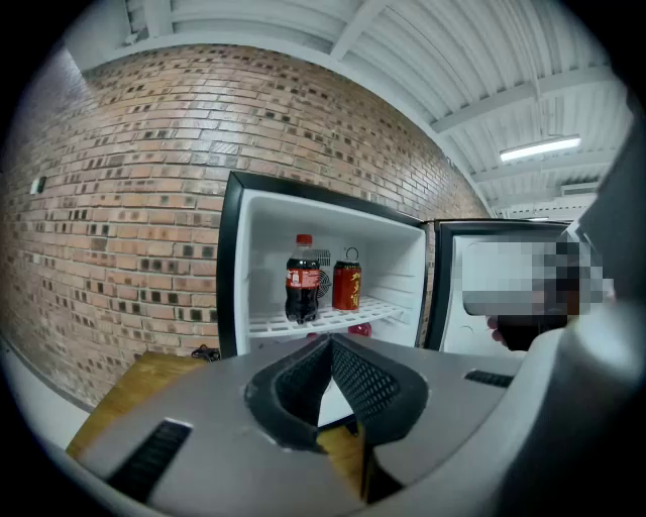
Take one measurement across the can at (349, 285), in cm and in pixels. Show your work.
True span ≈ 6.1 cm
Edges: (333, 285), (360, 285)
Span in the image = 360 - 333 = 27 px
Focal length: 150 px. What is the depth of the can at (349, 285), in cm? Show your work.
Depth = focal length · true span / span in the image = 150 · 6.1 / 27 = 33.9 cm
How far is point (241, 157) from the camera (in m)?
0.508
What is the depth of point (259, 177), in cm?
17.1
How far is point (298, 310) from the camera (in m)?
0.259
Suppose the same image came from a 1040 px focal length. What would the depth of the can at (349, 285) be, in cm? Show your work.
Depth = focal length · true span / span in the image = 1040 · 6.1 / 27 = 235.0 cm
